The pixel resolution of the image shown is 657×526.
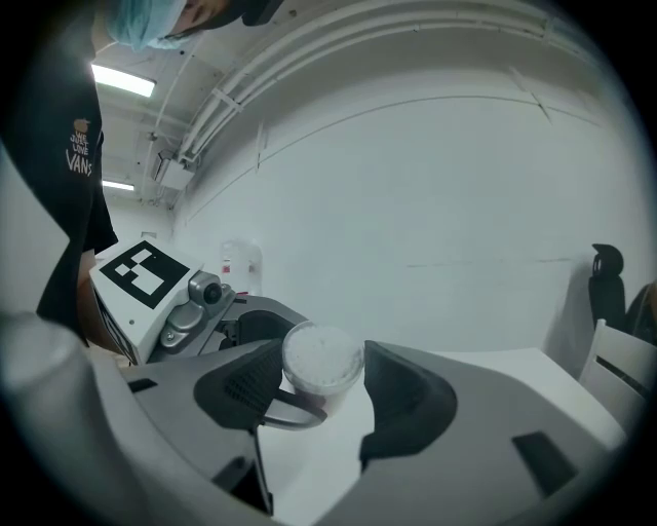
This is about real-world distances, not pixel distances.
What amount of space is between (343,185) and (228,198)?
1.470 meters

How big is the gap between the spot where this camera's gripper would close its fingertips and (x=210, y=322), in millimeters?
92

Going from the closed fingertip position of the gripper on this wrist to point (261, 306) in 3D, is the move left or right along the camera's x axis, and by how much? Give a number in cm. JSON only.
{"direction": "left", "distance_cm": 6.0}

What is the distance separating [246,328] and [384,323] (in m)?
0.777

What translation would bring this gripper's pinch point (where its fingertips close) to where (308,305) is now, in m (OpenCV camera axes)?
(-0.110, 0.224, 0.892)

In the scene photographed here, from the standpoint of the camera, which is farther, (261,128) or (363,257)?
(261,128)

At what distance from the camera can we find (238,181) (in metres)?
1.486

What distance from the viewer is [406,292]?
0.716m

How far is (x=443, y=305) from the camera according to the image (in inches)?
24.57

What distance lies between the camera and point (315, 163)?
98.5 centimetres

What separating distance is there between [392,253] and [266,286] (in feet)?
3.178

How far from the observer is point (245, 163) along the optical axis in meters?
1.438

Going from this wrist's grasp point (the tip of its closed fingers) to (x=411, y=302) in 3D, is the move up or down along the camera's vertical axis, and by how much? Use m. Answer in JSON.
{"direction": "down", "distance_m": 0.140}

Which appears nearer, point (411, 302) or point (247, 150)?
point (411, 302)

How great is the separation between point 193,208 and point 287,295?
9.314ft

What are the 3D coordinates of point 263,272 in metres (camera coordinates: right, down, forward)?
(-0.519, 0.075, 1.223)

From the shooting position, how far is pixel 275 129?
1.265 meters

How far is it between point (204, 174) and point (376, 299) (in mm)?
3373

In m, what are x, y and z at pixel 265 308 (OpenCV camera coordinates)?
(-0.063, 0.047, 0.151)

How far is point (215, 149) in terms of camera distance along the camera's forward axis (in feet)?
6.701

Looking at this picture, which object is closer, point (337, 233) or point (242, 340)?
point (242, 340)

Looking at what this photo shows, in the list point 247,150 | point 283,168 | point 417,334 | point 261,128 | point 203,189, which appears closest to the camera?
point 417,334

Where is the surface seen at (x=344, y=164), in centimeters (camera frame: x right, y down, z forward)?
(11.5, -62.7, 88.1)

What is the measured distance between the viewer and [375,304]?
0.791m

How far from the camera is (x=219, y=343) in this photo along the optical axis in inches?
3.99

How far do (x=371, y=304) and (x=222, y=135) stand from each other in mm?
3409

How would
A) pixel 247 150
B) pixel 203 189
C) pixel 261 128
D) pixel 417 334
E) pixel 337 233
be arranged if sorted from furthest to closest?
pixel 203 189 > pixel 247 150 > pixel 261 128 > pixel 337 233 > pixel 417 334
